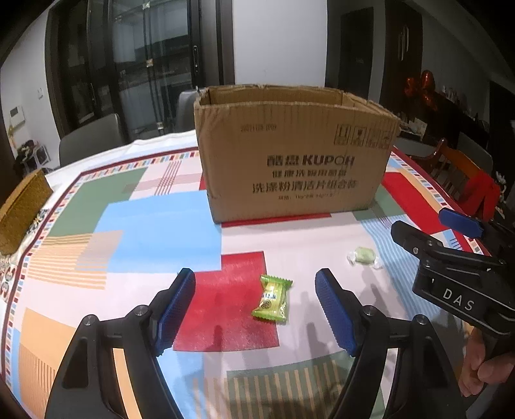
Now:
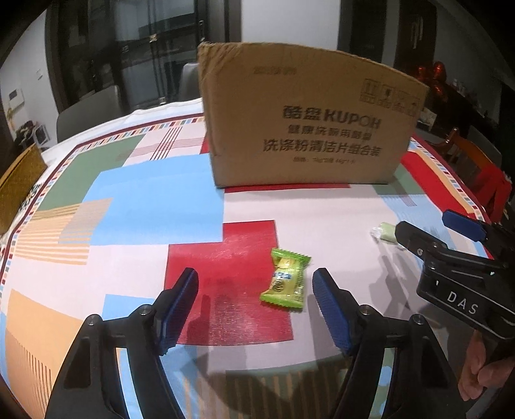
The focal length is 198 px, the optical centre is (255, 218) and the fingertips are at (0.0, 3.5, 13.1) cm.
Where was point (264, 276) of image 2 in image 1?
[255, 297]
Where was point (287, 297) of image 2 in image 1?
[273, 312]
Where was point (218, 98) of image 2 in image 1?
[212, 152]
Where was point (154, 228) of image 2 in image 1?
[162, 259]
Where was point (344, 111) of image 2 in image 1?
[320, 154]
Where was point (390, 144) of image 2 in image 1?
[365, 176]
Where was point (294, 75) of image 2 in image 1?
[274, 130]
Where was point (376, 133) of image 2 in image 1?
[351, 169]
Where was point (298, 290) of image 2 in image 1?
[282, 307]
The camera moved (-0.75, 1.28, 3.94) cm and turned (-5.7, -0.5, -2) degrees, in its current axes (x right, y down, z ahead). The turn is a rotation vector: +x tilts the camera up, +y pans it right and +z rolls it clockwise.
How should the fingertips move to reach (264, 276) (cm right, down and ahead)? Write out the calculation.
Match in image 1: (255, 297)
Lens distortion: small
Without the rotation = (255, 297) rotated by (5.7, 0.5, 2) degrees = (254, 275)
Disparity in x = 254 - 264 = -10 px
Pixels from centre = 254 - 255 = -1 px
Depth = (focal length * move right - pixels from centre * move ahead) / disparity = (198 * (-0.75) - (-1) * 3.94) / (-10) = (-148.5 - (-3.94)) / (-10) = -144.56 / (-10) = 14.5 cm
Right of the camera = (x - centre x) * depth / focal length = (264 - 255) * 14.5 / 198 = 0.7 cm
Down from the camera = (y - centre y) * depth / focal length = (276 - 218) * 14.5 / 198 = 4.2 cm
From the fingertips = (right, down, depth) - fingertips = (0.7, 4.2, 14.5) - (0.0, 3.5, 13.1) = (0.7, 0.7, 1.4) cm
Between the fingers? maybe
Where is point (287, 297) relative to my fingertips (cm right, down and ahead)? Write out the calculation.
Match in image 1: (273, 312)
Lens distortion: small
Without the rotation = (273, 312) rotated by (5.7, 0.5, 2) degrees = (271, 290)
Disparity in x = 271 - 287 = -16 px
Pixels from centre = 271 - 255 = 16 px
Depth = (focal length * move right - pixels from centre * move ahead) / disparity = (198 * (-0.75) - 16 * 3.94) / (-16) = (-148.5 - 63.04) / (-16) = -211.54 / (-16) = 13.2 cm
Right of the camera: about 2.3 cm
Down from the camera: about 5.5 cm
From the fingertips = (right, down, depth) - fingertips = (2.3, 5.5, 13.2) - (0.0, 3.5, 13.1) = (2.3, 2.0, 0.1) cm
Between the fingers? no
